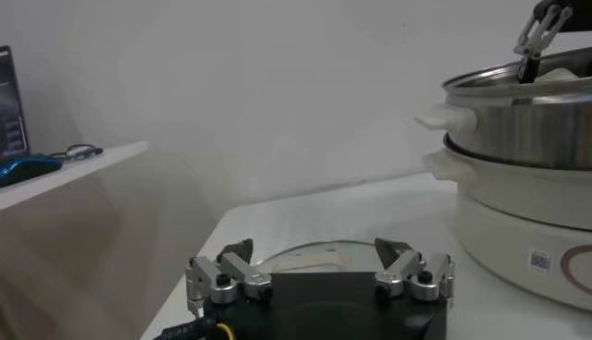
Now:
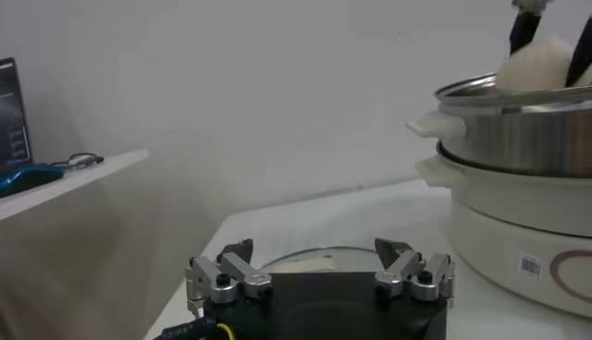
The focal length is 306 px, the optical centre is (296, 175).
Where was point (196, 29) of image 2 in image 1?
[196, 18]
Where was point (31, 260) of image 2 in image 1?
[30, 252]
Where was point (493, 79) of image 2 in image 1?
[503, 71]
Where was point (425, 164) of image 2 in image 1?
[432, 158]
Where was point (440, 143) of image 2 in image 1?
[447, 136]
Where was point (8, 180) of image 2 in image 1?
[5, 171]
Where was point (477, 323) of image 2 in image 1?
[484, 319]
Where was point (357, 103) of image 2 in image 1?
[360, 95]
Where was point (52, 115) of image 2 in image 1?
[49, 107]
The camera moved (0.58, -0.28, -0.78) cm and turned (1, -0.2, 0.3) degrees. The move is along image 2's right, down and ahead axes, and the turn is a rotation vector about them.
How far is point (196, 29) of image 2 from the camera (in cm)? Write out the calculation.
Same point in image 1: (196, 18)
Lens distortion: small
Without the rotation = (196, 18) rotated by (-1, 0.2, -0.3) degrees = (197, 25)
Shift in y = 25 - 29 = -4 px, too small to triangulate
Estimated depth: about 68.6 cm
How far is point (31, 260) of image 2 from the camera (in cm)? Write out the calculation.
Same point in image 1: (30, 252)
Lens distortion: small
Without the rotation = (30, 252) rotated by (-1, 0.2, -0.3) degrees = (31, 259)
Shift in y = 259 - 260 = -1 px, too small to triangulate
Estimated depth: about 92.0 cm
